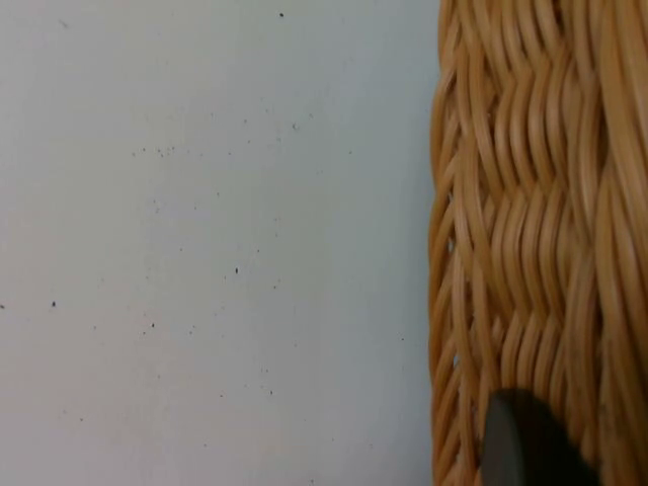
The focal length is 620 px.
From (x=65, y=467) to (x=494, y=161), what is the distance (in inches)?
6.35

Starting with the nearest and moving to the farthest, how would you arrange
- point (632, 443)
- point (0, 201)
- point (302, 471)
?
point (632, 443)
point (0, 201)
point (302, 471)

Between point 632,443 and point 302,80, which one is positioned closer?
point 632,443

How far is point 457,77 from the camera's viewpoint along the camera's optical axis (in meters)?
0.145

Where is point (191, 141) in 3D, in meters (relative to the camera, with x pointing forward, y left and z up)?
(0.226, 0.049, 0.041)

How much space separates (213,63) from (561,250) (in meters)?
0.159

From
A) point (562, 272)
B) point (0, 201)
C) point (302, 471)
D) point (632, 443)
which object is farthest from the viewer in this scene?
point (302, 471)

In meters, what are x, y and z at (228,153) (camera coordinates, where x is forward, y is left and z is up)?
(0.233, 0.037, 0.038)

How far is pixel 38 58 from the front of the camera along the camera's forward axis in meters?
0.196

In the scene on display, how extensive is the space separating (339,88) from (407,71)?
42mm

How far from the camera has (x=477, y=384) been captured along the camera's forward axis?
142 mm

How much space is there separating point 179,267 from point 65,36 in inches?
3.29

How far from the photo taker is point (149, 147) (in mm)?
216

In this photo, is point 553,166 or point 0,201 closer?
point 553,166

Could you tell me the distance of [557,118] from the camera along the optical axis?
0.119 metres

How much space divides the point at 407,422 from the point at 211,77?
171 millimetres

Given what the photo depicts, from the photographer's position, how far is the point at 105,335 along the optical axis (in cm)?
20.7

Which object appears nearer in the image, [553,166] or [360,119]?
[553,166]

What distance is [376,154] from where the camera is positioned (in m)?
0.276

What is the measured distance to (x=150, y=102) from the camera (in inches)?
8.54

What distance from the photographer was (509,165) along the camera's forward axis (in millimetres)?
131

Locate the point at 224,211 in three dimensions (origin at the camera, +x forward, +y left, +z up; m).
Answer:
(0.231, 0.039, 0.016)

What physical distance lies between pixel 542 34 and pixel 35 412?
17.6 cm
